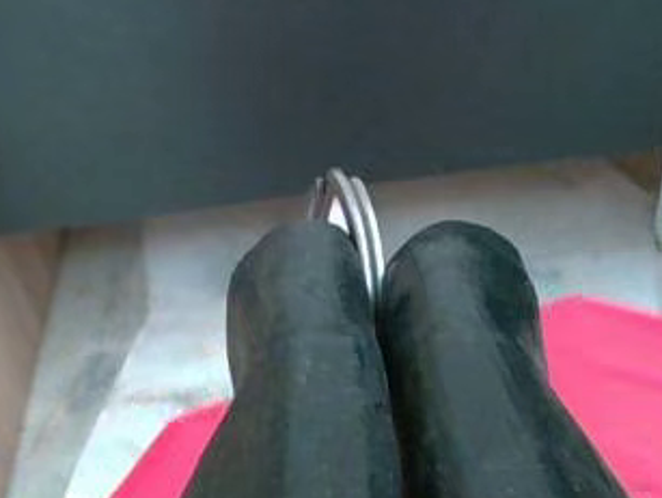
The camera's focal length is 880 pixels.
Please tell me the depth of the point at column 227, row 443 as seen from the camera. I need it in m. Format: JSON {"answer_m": 0.069}
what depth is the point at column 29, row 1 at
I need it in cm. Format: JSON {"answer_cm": 66.6}
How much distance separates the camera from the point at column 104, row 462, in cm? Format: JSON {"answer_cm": 86.7}
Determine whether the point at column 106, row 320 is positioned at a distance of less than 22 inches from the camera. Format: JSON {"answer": false}
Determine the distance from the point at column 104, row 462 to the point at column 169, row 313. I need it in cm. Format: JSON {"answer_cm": 20.4}
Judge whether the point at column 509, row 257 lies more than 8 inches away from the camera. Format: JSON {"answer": false}
